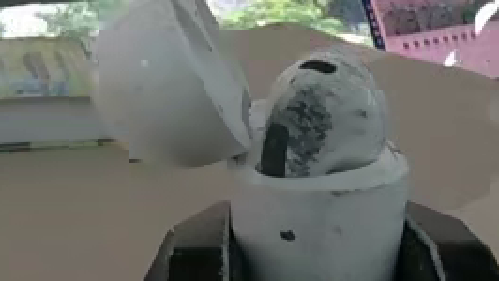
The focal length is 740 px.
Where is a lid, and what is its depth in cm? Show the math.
Location: (167, 85)
Opposite edges: (127, 6), (206, 163)
Size in the image = √((206 - 127)² + (163 - 6)²) = 176 px
Actual size ≈ 1.9 cm
Depth = focal length · actual size / size in the image = 740 · 1.9 / 176 = 8.0 cm
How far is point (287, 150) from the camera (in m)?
0.08
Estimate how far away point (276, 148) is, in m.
0.08
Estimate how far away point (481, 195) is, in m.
0.43
